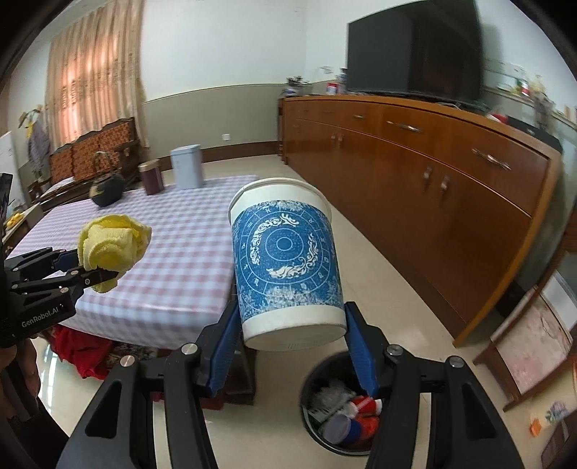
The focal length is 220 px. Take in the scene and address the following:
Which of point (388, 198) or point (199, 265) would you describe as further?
point (388, 198)

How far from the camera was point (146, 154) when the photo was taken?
215.3 cm

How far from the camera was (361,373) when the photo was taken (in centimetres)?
7.6

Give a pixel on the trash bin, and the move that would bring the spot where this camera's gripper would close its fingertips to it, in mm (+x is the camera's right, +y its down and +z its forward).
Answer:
[324,375], offset (72, 239, 296)

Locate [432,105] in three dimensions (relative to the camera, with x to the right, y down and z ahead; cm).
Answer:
(49.8, -50.7, 53.5)

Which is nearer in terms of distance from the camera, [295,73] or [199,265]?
[199,265]

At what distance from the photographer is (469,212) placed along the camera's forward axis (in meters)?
0.533

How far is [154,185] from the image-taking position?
566 mm

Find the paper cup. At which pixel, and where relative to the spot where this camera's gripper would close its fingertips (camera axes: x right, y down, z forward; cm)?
[284, 260], offset (-0.4, -3.2, -3.2)

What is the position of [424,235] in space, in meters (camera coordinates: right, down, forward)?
(0.526, -0.055, 0.760)

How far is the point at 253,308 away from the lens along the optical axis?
0.092 meters

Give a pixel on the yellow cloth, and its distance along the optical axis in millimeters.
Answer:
(111, 241), 101 millimeters

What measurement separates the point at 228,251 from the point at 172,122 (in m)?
2.662

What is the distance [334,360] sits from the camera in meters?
0.412

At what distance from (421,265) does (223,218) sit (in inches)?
30.98

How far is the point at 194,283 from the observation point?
288 millimetres

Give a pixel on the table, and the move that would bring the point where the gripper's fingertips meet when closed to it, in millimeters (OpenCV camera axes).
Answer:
[188, 245], offset (-183, -43, 232)

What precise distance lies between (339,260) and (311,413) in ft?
2.371

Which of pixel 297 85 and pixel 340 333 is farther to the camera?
pixel 297 85

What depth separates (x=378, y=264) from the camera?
1.016 meters

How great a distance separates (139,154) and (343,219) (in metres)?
2.489
